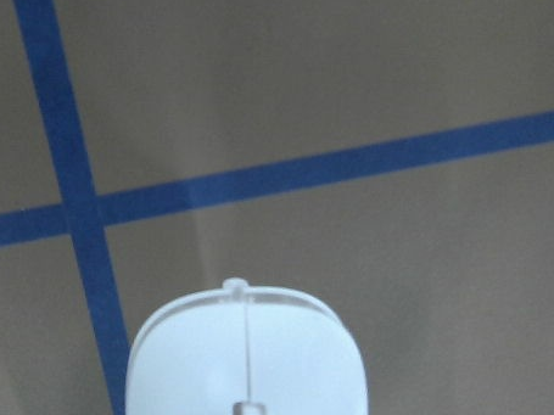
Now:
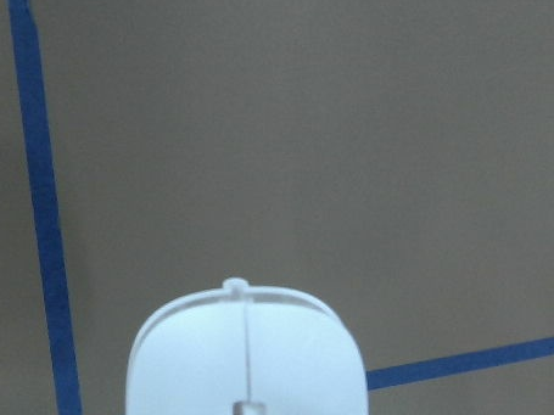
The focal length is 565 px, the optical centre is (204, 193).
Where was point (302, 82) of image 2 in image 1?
out of view
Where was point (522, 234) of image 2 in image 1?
out of view
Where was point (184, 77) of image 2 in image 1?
out of view
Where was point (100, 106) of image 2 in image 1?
out of view
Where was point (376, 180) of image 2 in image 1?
out of view
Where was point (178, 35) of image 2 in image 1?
out of view
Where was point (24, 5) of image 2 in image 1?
out of view
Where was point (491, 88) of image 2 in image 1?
out of view
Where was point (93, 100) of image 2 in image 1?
out of view
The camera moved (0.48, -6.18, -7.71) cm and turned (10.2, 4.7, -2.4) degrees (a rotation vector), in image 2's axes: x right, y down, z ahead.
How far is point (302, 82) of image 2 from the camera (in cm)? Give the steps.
Match in image 1: out of view, so can't triangulate
Depth by eye ≈ 24.7 cm
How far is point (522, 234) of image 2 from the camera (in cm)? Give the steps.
Match in image 1: out of view, so can't triangulate
Depth by eye ≈ 28.1 cm
